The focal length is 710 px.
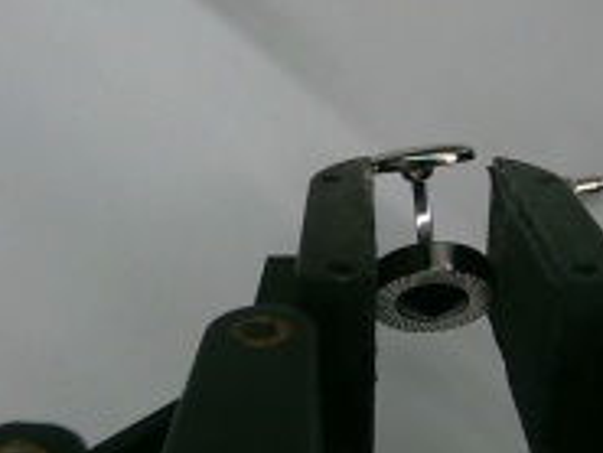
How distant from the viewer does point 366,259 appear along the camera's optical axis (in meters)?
0.08

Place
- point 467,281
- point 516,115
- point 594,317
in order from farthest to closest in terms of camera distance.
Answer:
1. point 516,115
2. point 467,281
3. point 594,317

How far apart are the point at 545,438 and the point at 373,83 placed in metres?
0.09

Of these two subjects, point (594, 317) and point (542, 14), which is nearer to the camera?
point (594, 317)

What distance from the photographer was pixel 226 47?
0.15 m

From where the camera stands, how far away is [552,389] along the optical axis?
0.08 m

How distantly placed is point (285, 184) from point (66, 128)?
0.05 m

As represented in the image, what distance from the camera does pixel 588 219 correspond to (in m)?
0.08

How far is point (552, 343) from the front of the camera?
7.5 centimetres

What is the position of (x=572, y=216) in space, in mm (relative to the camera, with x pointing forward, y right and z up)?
(83, 33, 1)

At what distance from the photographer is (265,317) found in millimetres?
75

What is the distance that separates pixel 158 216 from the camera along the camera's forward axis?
151mm

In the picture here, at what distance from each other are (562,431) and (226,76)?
0.10m

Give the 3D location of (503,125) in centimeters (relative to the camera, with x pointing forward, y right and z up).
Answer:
(14.7, 4.3, 2.2)

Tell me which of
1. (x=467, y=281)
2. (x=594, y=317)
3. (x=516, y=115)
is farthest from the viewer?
(x=516, y=115)

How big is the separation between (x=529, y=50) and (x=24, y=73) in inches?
4.31

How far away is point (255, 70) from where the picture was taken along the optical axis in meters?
0.15

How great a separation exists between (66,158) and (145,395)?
5.2 centimetres

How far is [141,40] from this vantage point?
6.13 inches

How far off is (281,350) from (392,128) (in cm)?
8.9

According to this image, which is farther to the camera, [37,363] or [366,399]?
[37,363]

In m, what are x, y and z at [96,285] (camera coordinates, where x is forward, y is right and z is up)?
(0.151, -0.041, -0.012)

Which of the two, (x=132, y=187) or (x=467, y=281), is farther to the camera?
(x=132, y=187)
